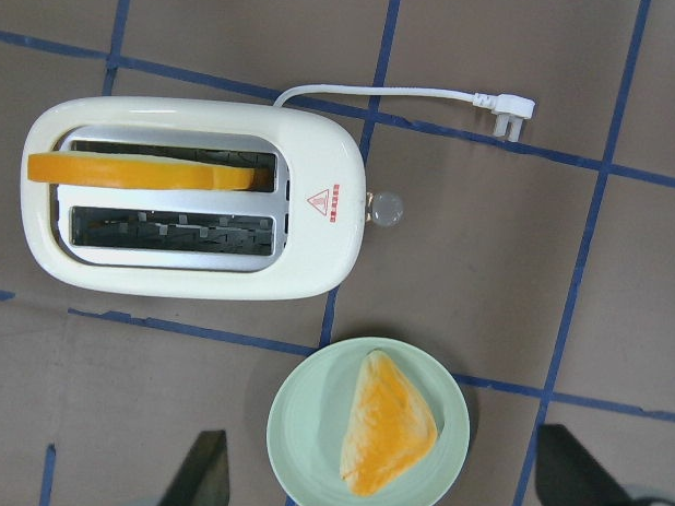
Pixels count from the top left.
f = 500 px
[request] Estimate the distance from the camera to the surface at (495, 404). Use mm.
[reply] I'd say 519 mm.
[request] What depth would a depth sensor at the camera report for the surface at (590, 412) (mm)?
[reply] I'd estimate 524 mm.
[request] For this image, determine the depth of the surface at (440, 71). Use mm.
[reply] The depth is 476 mm.
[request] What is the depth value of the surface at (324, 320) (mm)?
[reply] That's 501 mm.
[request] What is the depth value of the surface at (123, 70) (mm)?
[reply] I'd estimate 465 mm.
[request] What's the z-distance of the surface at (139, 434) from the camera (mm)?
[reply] I'd estimate 508 mm.
